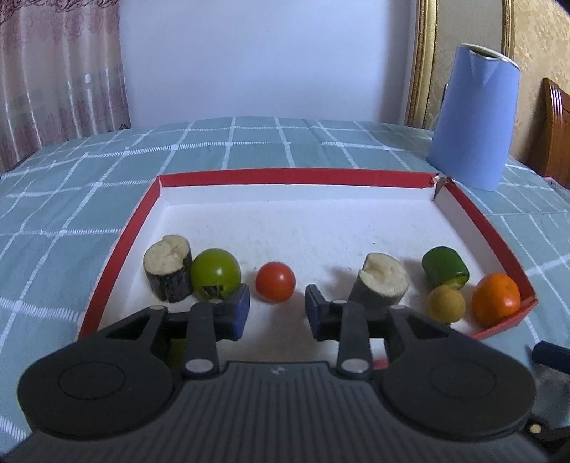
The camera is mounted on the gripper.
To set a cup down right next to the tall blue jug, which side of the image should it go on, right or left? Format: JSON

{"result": "right"}

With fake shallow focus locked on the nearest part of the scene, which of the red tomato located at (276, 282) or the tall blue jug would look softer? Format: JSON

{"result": "the tall blue jug"}

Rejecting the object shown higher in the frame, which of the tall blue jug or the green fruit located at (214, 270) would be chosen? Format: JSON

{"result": "the green fruit"}

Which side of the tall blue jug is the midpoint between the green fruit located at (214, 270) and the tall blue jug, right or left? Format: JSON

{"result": "left"}

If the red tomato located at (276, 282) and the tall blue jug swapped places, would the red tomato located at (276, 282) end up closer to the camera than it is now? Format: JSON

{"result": "no"}

